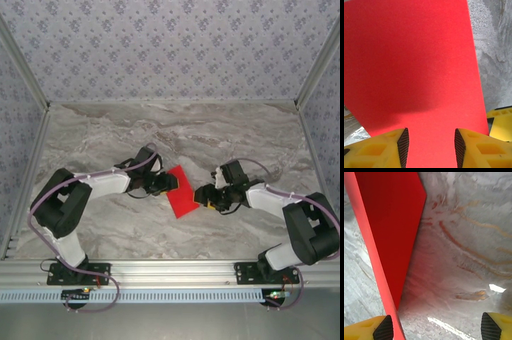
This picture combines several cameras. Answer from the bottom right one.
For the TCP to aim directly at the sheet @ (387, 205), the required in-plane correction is 1.2 inches left and 2.1 inches up.
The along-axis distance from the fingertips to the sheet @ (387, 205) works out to 1.6 inches.
